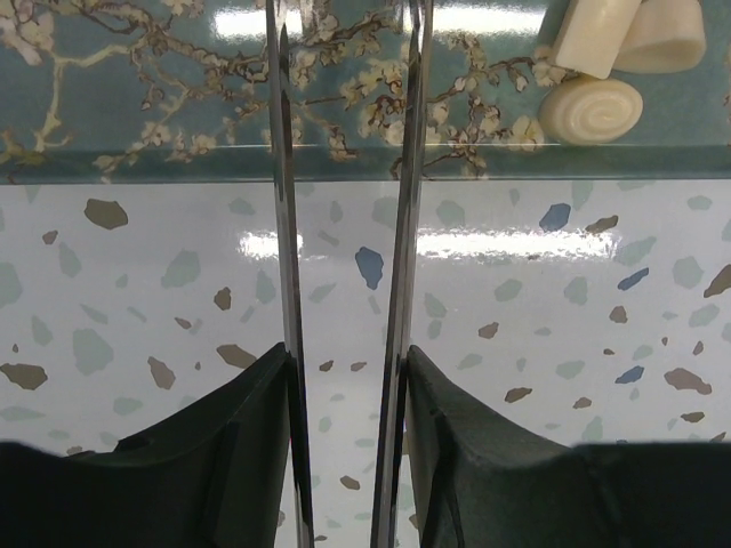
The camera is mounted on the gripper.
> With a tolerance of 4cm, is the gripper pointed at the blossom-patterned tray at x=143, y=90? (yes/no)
No.
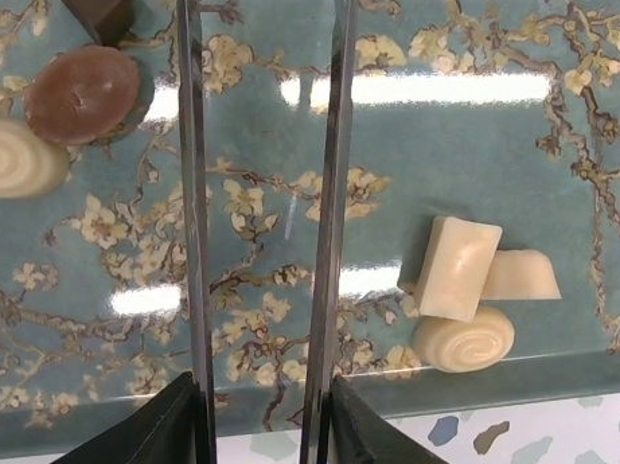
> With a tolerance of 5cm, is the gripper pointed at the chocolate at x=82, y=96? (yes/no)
No.
